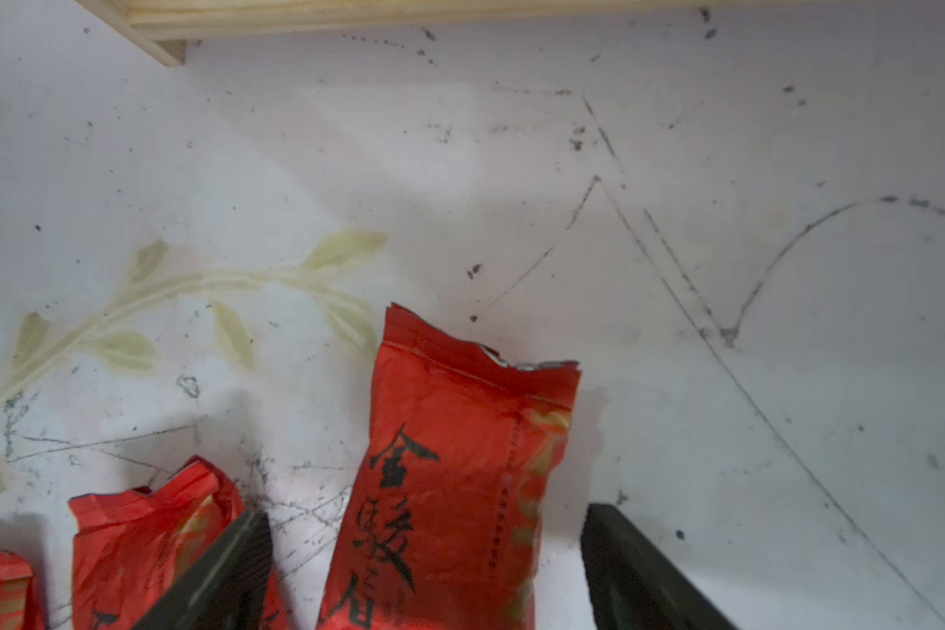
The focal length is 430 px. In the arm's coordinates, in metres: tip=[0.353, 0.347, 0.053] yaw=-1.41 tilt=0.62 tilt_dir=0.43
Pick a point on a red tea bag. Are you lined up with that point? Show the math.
Red tea bag: at (453, 476)
Going straight down, the gripper lands at: (430, 517)
Offset right in the picture: about 0.006 m
Offset up in the picture: about 0.009 m
Picture right, in the arm's axes = (cos(yaw), sin(yaw)) = (cos(-1.41), sin(-1.41)) = (0.160, -0.987)
Picture up, in the arm's axes = (-sin(yaw), cos(yaw)) = (0.987, 0.160)
Move = offset right * picture right + offset up * picture up = 0.006 * (0.160, -0.987) + 0.009 * (0.987, 0.160) = (0.010, -0.004) m
New position = tip + move = (0.353, 0.347) + (0.010, -0.004) = (0.363, 0.343) m
Distance to move = sqrt(0.010^2 + (-0.004)^2) = 0.011 m
Lined up (within 0.02 m)? 0.011 < 0.02, so yes
